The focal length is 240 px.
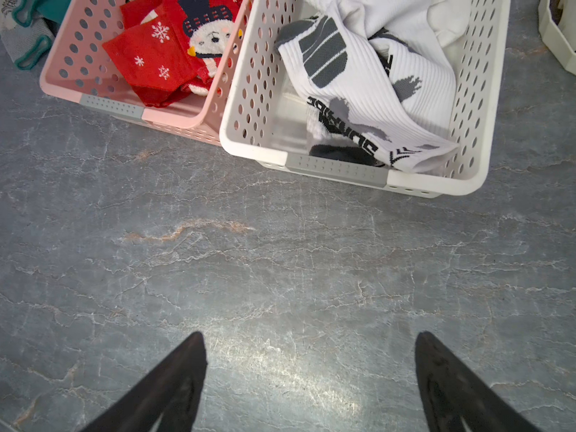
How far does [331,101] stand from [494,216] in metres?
0.191

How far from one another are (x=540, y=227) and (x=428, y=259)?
0.107 m

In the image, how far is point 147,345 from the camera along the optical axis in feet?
0.978

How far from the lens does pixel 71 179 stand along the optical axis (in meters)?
0.366

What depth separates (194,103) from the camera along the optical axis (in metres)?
0.325

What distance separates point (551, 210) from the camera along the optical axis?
8.28 inches

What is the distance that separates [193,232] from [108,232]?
123 millimetres

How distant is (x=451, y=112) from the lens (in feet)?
0.765

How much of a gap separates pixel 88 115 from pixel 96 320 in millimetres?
269

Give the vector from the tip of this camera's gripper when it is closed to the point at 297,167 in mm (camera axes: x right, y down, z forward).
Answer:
(0, -85, 98)

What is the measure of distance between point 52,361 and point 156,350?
14.6 centimetres

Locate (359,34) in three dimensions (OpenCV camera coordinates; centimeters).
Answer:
(6.7, -15.7, 21.6)

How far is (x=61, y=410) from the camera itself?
0.316 metres

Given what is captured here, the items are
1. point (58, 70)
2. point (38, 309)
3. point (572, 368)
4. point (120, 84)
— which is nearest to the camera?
point (572, 368)

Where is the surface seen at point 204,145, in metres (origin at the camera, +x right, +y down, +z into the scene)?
(-0.105, -0.084, 0.318)

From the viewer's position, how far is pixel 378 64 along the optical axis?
207 mm

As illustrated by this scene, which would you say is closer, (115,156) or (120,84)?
(120,84)

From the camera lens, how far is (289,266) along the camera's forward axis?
268 mm

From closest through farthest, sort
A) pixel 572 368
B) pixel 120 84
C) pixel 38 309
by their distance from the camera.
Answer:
pixel 572 368, pixel 120 84, pixel 38 309

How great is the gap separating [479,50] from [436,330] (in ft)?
0.787

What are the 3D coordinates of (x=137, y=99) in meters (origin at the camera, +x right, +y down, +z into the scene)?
(-0.202, -0.147, 0.344)

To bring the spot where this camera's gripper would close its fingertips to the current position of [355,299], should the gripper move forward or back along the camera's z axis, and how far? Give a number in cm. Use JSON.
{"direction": "forward", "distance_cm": 15.1}

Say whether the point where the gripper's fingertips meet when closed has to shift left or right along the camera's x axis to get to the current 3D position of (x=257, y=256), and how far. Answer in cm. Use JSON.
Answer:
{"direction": "left", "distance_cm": 4.2}

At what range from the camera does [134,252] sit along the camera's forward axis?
1.054 ft

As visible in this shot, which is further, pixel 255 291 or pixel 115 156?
pixel 115 156

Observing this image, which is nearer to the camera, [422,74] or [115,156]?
[422,74]

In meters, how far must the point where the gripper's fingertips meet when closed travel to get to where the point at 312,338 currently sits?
0.172
